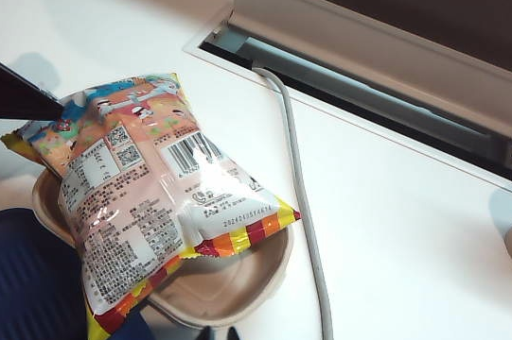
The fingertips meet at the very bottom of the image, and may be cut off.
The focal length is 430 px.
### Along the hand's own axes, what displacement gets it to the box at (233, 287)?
1.3 cm left, 16.7 cm down and 17.1 cm forward

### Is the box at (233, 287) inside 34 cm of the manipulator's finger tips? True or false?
true

